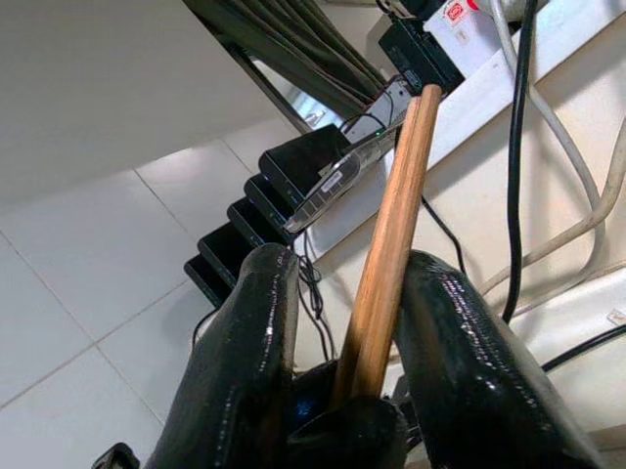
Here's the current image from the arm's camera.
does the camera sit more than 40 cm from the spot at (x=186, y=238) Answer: Yes.
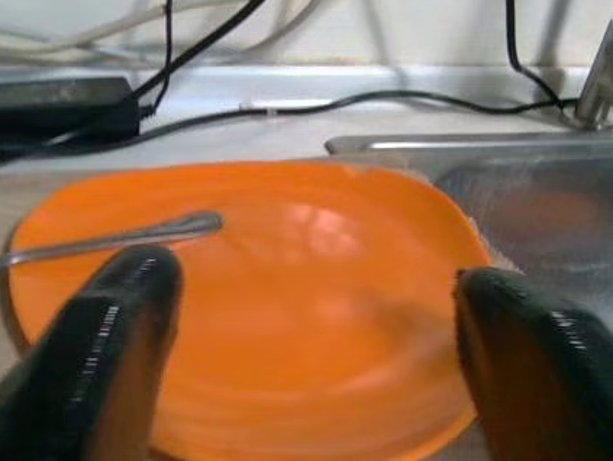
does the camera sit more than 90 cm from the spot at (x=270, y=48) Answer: No.
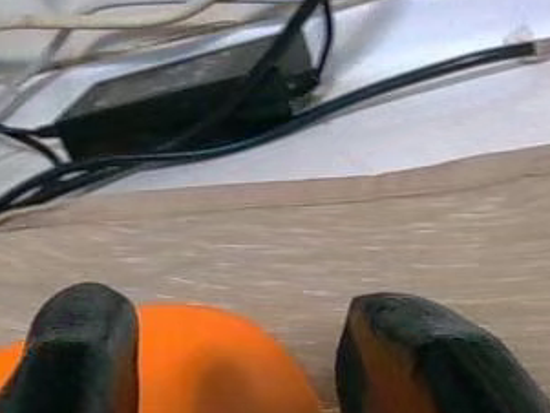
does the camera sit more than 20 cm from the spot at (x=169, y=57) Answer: Yes.
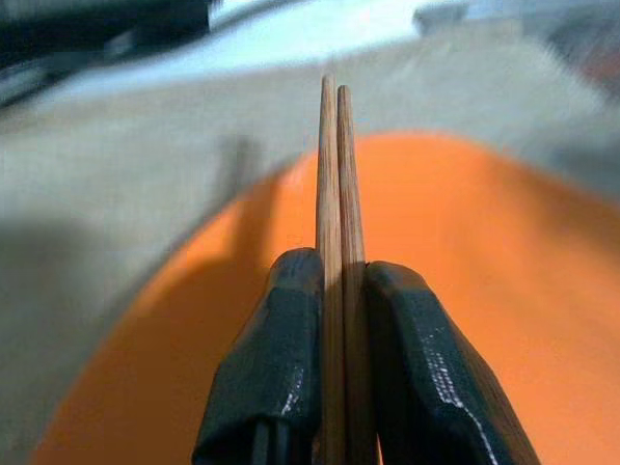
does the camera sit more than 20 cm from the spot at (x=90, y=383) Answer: No.
